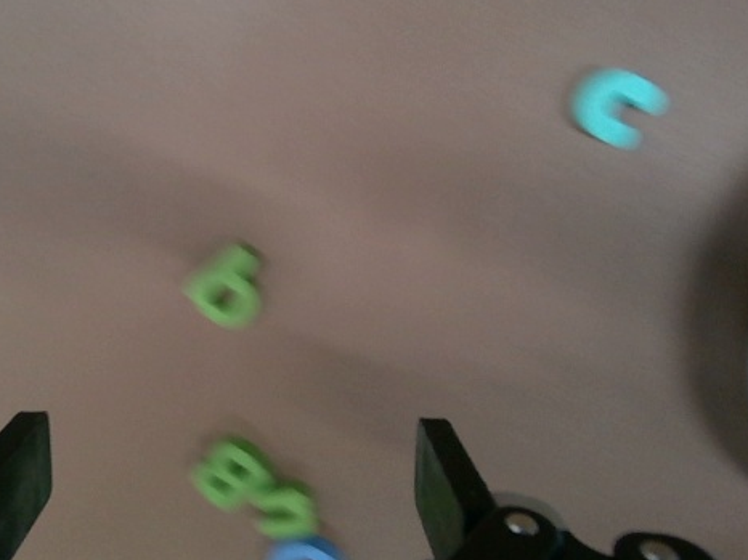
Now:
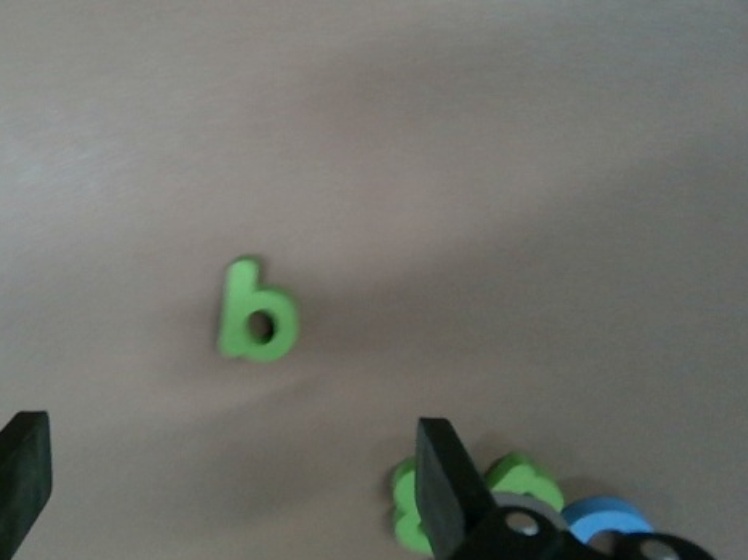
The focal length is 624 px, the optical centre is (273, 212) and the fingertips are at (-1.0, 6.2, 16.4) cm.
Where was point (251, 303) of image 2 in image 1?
[227, 278]
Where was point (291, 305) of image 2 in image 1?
[257, 302]
